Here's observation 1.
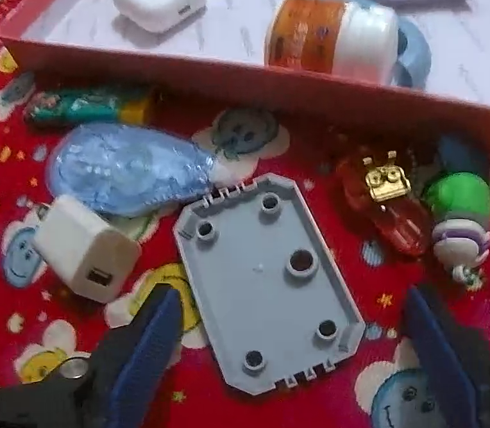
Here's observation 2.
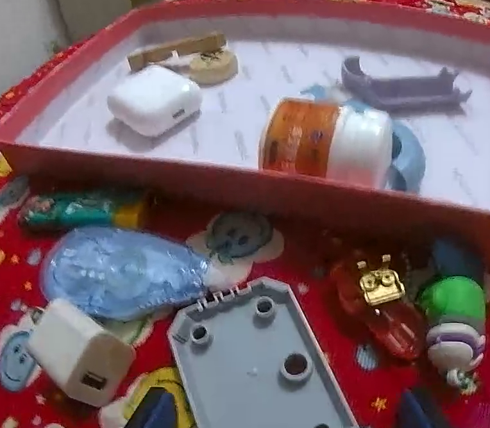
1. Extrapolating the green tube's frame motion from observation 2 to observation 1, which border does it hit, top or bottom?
top
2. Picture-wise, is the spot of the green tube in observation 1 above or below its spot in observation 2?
above
